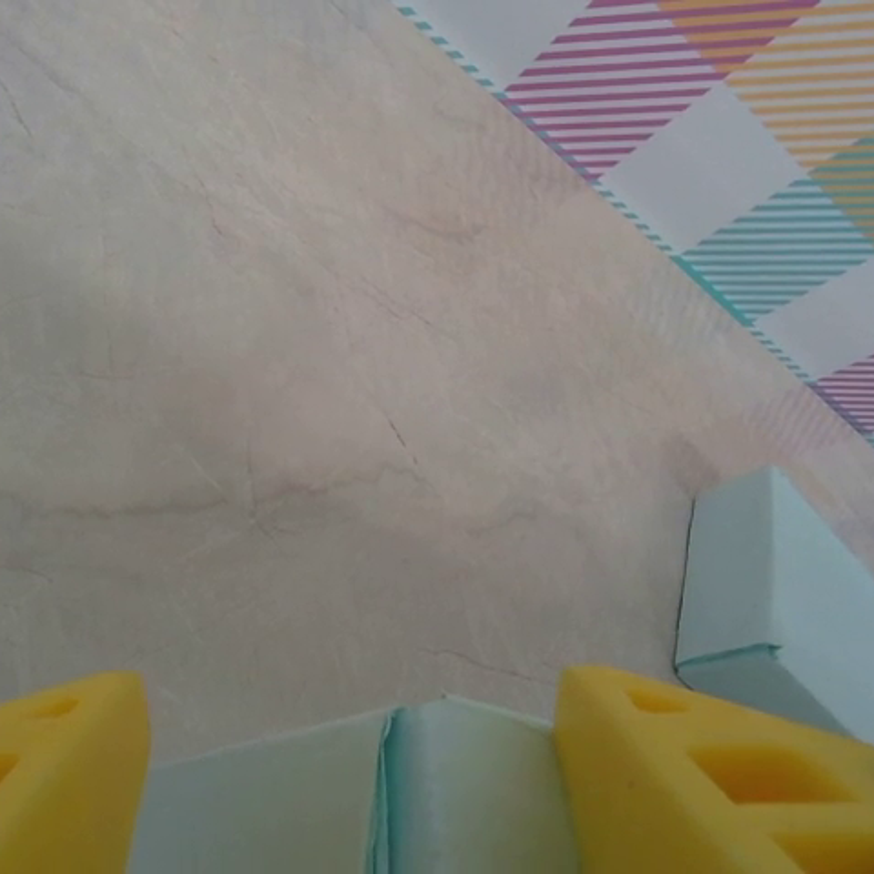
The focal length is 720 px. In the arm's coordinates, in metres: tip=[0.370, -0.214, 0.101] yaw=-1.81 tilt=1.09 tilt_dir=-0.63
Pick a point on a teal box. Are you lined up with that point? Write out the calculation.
Teal box: at (791, 629)
Where the gripper would land if it went straight down: (347, 709)
Error right in the image ≈ 0.243 m
Error up in the image ≈ 0.053 m
Image right, in the arm's axes = (cos(yaw), sin(yaw)) = (cos(-1.81), sin(-1.81)) = (-0.237, -0.972)
Image up, in the arm's axes = (-sin(yaw), cos(yaw)) = (0.972, -0.237)
Move = error right * image right + error up * image up = 0.243 * (-0.237, -0.972) + 0.053 * (0.972, -0.237) = (-0.006, -0.249) m
New position = tip + move = (0.370, -0.214) + (-0.006, -0.249) = (0.364, -0.463) m
Length of the move = sqrt((-0.006)^2 + (-0.249)^2) = 0.249 m
Lined up (within 0.02 m)? 0.249 >= 0.02, so no
